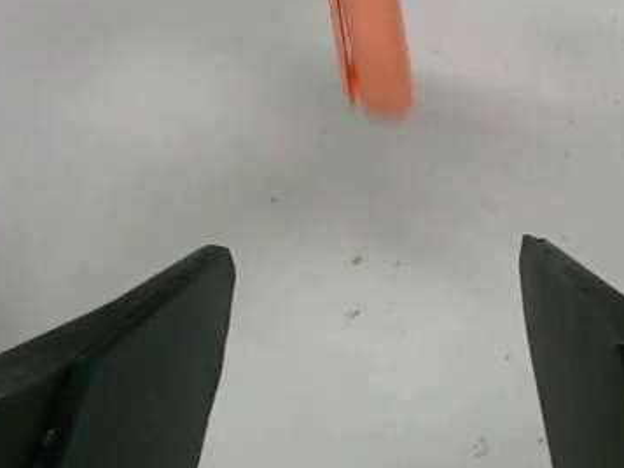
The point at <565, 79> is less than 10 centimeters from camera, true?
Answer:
No.
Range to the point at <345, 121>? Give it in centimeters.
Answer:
38 centimeters.
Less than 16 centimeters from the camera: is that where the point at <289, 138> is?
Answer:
No.
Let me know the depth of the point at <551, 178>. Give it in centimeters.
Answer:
30 centimeters.
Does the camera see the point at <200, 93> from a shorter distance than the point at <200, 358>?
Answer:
No.
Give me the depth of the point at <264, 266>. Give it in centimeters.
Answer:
39 centimeters.
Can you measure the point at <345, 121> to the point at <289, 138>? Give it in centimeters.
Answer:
4 centimeters.
